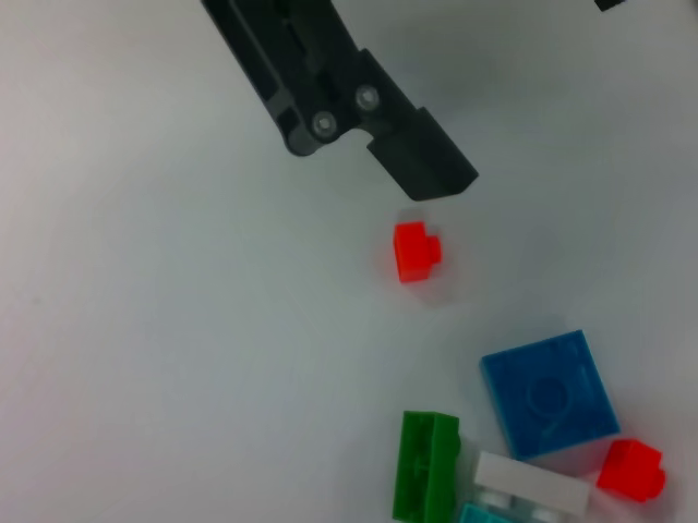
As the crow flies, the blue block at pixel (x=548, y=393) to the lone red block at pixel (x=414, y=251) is 5.8 cm.
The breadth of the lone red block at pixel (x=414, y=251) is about 1.5 cm.
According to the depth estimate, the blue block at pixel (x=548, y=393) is 19.8 cm from the camera.
